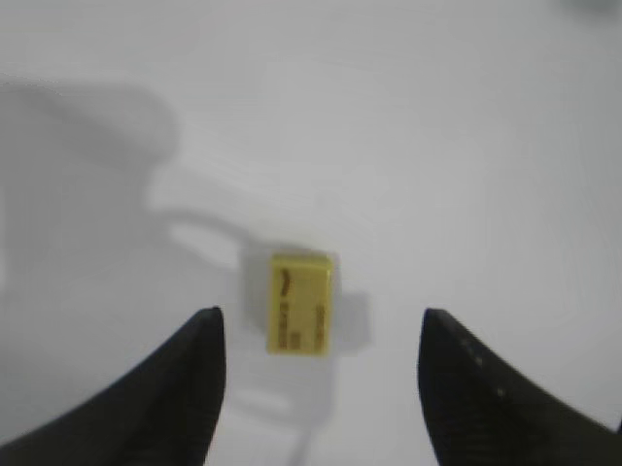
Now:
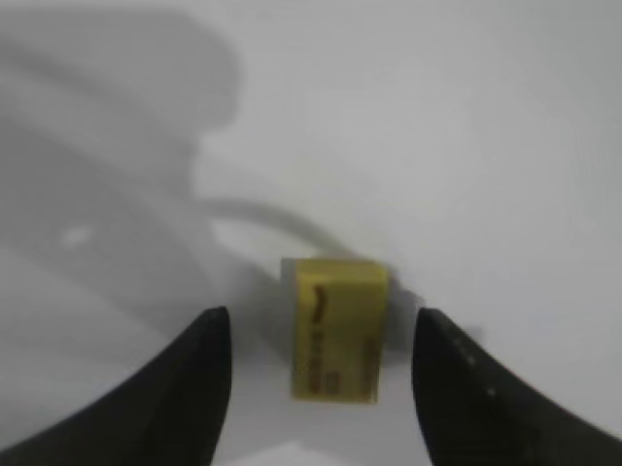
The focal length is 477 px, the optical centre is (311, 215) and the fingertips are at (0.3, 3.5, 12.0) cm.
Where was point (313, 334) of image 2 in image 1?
[281, 304]
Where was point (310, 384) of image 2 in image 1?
[279, 341]
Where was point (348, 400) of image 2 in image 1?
[306, 353]
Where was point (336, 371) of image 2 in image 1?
[298, 331]
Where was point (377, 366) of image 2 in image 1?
[327, 327]
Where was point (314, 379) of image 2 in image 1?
[282, 337]
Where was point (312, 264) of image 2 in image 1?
[280, 254]
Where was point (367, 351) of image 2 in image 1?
[319, 317]
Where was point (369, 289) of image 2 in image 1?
[320, 271]
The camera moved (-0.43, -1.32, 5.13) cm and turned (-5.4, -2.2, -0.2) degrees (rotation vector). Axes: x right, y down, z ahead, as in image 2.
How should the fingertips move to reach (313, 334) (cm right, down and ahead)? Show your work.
Match in image 1: (281, 304)
Lens distortion: small
Without the rotation = (281, 304) rotated by (5.4, 2.2, 0.2) degrees = (299, 258)
Shift in y = 258 - 334 = -76 px
Pixels from centre = 258 - 215 = 43 px
Depth = (focal length · move down - pixels from centre · move ahead) / shift = (477 · (-1.32) - 43 · 5.13) / (-76) = (-629.64 - 220.59) / (-76) = -850.23 / (-76) = 11.2 cm
Right of the camera = (x - centre x) · depth / focal length = (313 - 311) · 11.2 / 477 = 0.0 cm
Down from the camera = (y - centre y) · depth / focal length = (334 - 215) · 11.2 / 477 = 2.8 cm
Offset = (right, down, depth) - fingertips = (0.0, 2.8, 11.2) - (0.3, 3.5, 12.0) = (-0.3, -0.7, -0.8) cm
Between the fingers? yes
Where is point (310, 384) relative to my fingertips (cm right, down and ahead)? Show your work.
Match in image 1: (279, 341)
Lens distortion: small
Without the rotation = (279, 341) rotated by (5.4, 2.2, 0.2) degrees = (297, 294)
Shift in y = 294 - 384 = -90 px
Pixels from centre = 294 - 215 = 79 px
Depth = (focal length · move down - pixels from centre · move ahead) / shift = (477 · (-1.32) - 79 · 5.13) / (-90) = (-629.64 - 405.27) / (-90) = -1034.91 / (-90) = 11.5 cm
Right of the camera = (x - centre x) · depth / focal length = (310 - 311) · 11.5 / 477 = 0.0 cm
Down from the camera = (y - centre y) · depth / focal length = (384 - 215) · 11.5 / 477 = 4.1 cm
Offset = (right, down, depth) - fingertips = (0.0, 4.1, 11.5) - (0.3, 3.5, 12.0) = (-0.3, 0.6, -0.5) cm
Between the fingers? yes
